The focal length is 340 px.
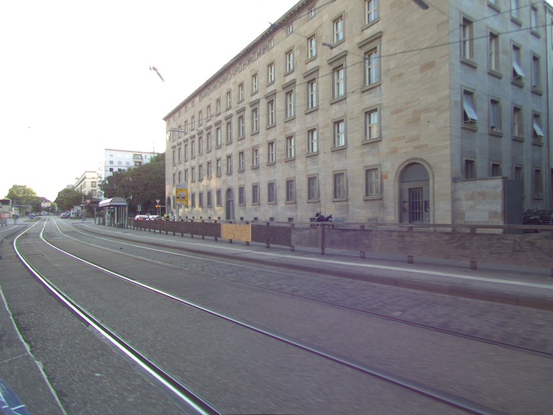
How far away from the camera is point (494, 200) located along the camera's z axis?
62.5 ft

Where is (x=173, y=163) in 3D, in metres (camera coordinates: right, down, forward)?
(-19.64, -8.22, 65.06)

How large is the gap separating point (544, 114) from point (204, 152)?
40.0 meters

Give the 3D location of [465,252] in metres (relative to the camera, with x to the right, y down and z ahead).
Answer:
(4.25, 0.99, 7.96)

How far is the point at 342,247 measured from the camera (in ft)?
33.9

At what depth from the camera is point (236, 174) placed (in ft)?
141

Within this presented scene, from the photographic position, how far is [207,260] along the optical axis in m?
11.3

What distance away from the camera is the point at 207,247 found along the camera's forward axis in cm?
1417

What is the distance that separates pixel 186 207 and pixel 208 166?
7942mm

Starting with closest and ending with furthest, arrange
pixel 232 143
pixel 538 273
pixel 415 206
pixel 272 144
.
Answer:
1. pixel 538 273
2. pixel 415 206
3. pixel 272 144
4. pixel 232 143

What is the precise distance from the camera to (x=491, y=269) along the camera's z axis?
7927 mm

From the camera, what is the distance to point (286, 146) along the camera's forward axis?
3440 centimetres

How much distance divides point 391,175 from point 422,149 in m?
2.68

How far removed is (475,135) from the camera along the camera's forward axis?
2231cm

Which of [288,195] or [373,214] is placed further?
[288,195]

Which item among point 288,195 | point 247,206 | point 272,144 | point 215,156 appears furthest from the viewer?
point 215,156

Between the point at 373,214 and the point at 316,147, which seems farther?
the point at 316,147

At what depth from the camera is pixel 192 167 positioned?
5613 centimetres

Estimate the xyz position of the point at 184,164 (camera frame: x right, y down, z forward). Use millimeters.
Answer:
(-16030, -7262, 59244)

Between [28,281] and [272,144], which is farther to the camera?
[272,144]

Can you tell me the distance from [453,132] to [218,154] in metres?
32.6

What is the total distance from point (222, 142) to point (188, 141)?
1406 cm

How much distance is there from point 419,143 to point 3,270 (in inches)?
861
